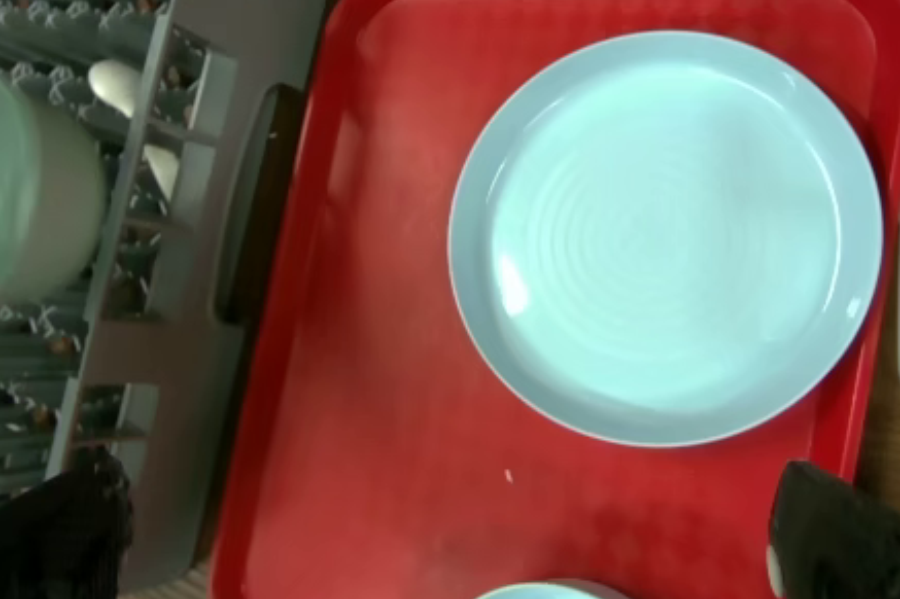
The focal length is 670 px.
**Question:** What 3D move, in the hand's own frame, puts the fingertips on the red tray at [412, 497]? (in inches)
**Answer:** left 0.8 inches, then down 7.5 inches, then forward 7.4 inches

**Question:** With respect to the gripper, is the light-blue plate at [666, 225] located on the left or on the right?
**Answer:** right

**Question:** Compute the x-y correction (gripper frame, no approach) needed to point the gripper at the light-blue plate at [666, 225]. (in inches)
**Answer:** right 3.8 inches, then down 1.9 inches

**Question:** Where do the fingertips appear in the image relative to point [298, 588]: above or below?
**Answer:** above

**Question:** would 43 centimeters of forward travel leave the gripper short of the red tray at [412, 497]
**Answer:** no

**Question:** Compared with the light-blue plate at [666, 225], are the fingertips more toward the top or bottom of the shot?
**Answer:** bottom

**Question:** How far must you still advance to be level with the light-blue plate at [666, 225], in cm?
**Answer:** 21.2 centimeters

